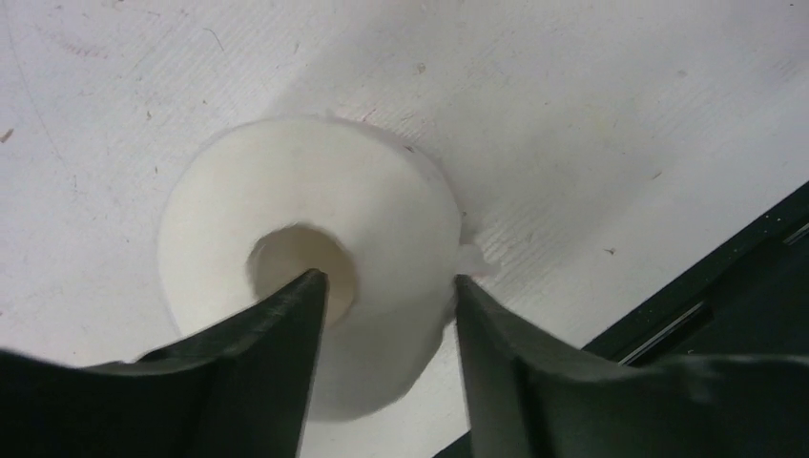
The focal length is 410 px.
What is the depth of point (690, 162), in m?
0.234
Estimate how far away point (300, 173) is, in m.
0.136
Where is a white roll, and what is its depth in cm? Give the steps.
Pixel: (310, 193)
Endpoints: (189, 168), (440, 336)
Span in pixels = √((440 - 189)² + (336 - 168)²) = 302 px
Actual span ≈ 10.4 cm
Depth = focal length · actual span / span in pixels = 410 · 10.4 / 302 = 14.1 cm
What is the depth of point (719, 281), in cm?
24.2
